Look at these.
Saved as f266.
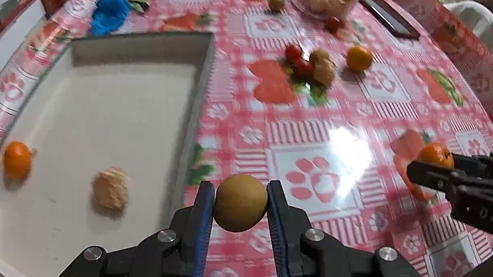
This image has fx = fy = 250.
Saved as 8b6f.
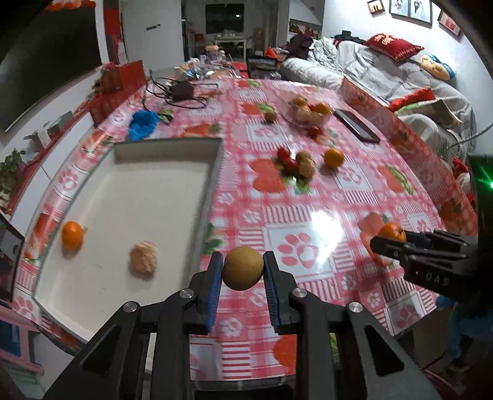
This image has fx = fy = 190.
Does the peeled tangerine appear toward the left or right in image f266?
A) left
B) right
A)
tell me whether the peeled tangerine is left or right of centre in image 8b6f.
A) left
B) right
A)
